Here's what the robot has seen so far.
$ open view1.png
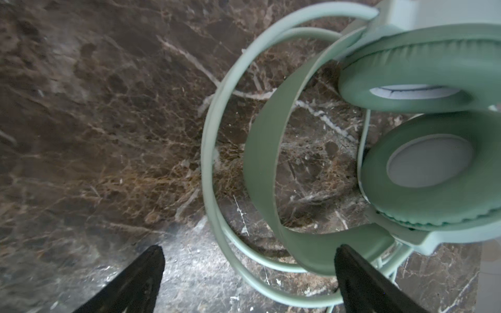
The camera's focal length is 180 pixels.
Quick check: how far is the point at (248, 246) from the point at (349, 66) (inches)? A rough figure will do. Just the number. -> 6
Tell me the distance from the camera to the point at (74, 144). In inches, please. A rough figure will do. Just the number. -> 4
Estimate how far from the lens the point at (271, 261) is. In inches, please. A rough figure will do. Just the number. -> 6
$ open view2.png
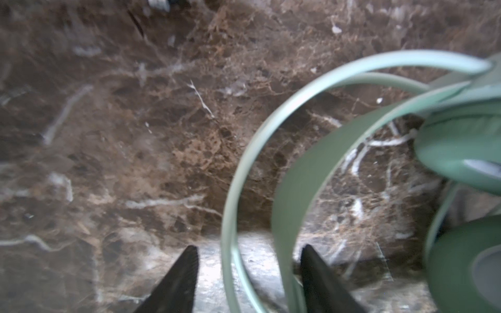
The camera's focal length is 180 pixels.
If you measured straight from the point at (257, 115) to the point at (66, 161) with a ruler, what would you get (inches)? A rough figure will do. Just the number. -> 5
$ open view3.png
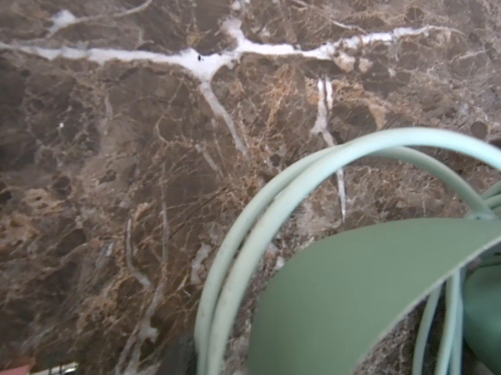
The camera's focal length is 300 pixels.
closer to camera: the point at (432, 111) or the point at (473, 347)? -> point at (473, 347)
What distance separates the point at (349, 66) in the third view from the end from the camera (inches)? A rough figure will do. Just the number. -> 5
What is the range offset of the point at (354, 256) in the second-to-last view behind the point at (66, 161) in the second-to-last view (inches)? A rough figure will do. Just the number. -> 1
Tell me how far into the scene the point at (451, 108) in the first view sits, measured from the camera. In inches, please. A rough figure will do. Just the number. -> 5
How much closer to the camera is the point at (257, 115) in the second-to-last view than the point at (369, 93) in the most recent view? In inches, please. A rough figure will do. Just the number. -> 2
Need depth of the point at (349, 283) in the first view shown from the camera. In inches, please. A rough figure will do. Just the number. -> 3
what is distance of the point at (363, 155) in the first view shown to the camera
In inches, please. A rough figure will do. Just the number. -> 7
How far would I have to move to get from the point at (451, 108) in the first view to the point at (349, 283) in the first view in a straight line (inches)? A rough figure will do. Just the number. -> 6
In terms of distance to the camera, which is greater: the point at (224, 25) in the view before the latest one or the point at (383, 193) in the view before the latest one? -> point at (383, 193) in the view before the latest one
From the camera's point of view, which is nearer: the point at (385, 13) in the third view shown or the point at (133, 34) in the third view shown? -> point at (133, 34) in the third view shown
